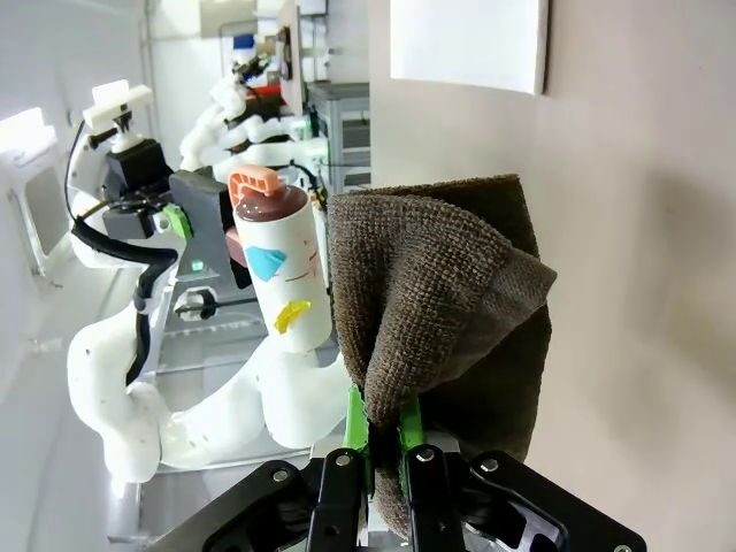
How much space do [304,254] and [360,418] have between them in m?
0.13

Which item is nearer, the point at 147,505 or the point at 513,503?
the point at 513,503

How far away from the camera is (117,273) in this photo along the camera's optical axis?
3.36m

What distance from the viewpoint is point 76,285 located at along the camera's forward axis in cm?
253.2

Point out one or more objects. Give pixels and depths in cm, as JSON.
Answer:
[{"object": "cloth", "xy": [460, 312], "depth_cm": 11.5}]

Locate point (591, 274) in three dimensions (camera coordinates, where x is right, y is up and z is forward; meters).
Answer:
(0.150, 0.006, 0.254)

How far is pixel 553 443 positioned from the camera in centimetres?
31.7

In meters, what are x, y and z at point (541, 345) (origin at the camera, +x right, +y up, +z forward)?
(0.063, -0.023, 0.143)

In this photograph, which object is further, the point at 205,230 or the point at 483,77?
the point at 205,230

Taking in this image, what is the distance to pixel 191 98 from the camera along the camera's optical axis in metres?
4.78

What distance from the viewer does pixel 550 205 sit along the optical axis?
288 mm

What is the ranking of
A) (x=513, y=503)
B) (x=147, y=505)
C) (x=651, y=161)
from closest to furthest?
(x=513, y=503)
(x=651, y=161)
(x=147, y=505)

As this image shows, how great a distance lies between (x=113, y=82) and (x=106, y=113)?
4.17m

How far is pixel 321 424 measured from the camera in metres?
0.64

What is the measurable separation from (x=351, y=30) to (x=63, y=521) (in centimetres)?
442.6

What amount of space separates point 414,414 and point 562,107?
0.24 m

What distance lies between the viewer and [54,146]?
227.2cm

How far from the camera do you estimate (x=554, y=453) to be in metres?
0.32
